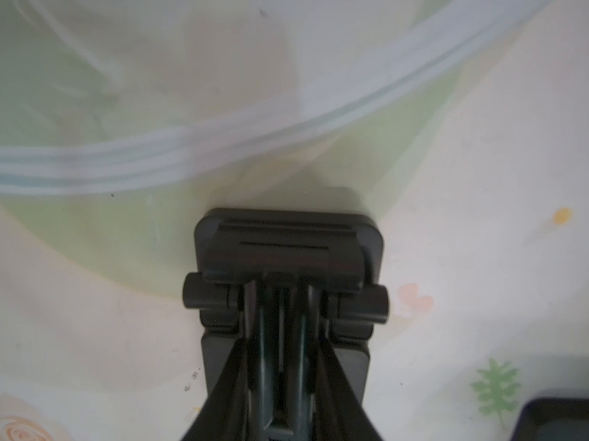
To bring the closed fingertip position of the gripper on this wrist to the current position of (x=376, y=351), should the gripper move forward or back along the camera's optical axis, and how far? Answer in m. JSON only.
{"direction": "forward", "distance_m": 0.034}

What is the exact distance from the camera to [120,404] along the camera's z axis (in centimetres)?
15.0

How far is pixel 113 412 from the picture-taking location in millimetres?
153

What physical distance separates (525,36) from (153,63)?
0.415 ft

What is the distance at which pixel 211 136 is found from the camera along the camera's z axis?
0.311 feet

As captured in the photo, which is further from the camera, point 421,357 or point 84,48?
point 421,357

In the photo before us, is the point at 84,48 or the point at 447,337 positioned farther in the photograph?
the point at 447,337

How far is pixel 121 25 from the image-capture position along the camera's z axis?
8.2 centimetres

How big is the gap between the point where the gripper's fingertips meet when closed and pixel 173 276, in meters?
0.062

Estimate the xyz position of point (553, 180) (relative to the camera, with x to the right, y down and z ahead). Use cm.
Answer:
(9.9, -1.4, 9.9)

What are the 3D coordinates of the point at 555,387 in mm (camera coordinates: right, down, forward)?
(133, 80, 135)

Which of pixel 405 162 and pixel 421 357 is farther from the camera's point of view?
pixel 421 357

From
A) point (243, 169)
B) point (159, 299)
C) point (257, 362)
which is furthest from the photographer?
point (159, 299)

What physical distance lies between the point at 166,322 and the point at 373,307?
104 mm

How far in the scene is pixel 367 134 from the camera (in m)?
0.094

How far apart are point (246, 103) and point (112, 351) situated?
14.4cm

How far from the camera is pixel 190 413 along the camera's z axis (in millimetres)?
152

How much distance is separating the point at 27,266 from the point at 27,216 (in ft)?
0.089

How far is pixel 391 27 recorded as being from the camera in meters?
0.082

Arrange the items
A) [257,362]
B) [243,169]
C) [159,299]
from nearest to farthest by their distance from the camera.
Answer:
1. [257,362]
2. [243,169]
3. [159,299]

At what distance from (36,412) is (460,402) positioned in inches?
10.10

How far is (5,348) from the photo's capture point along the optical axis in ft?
0.446

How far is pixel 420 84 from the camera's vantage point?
0.289ft

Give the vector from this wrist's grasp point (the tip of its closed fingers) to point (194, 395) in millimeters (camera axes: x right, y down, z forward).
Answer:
(-55, 49, 50)

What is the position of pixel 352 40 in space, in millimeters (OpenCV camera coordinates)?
(20, -57, 83)

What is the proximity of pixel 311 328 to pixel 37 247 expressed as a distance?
0.438 feet

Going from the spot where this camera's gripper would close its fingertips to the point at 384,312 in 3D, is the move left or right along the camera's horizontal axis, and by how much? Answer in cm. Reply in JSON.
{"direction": "right", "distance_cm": 3.5}
